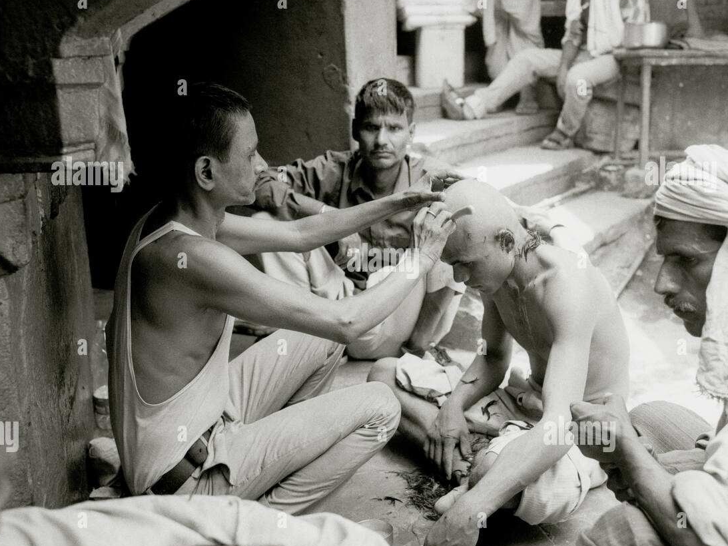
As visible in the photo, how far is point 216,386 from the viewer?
123 inches

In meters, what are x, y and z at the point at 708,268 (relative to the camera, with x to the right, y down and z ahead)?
(1.02, -0.01, 2.50)

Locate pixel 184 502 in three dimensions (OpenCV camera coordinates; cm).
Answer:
(-37, 47, 175)

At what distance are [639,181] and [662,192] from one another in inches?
257

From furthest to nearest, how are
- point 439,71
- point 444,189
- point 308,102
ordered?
point 439,71
point 308,102
point 444,189

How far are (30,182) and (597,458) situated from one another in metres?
2.19

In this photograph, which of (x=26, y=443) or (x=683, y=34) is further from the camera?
(x=683, y=34)

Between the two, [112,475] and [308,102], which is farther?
[308,102]

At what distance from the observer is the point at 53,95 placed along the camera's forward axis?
2.67 m

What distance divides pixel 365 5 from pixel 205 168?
281 centimetres

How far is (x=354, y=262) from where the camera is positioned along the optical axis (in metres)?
5.22

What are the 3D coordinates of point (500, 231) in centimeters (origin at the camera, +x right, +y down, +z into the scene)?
(52, -16, 323)

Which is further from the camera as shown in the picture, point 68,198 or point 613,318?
point 68,198

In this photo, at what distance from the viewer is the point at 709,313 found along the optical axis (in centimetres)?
242

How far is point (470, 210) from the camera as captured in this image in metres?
3.19

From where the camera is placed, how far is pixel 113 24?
8.89 feet

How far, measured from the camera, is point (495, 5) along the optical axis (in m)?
9.90

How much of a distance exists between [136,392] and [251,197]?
2.75 feet

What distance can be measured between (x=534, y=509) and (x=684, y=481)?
108 cm

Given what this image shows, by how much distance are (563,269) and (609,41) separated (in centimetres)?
667

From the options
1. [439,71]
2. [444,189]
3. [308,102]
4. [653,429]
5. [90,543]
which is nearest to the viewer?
[90,543]

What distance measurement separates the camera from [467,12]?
31.7 ft

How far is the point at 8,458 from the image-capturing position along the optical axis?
3050 mm
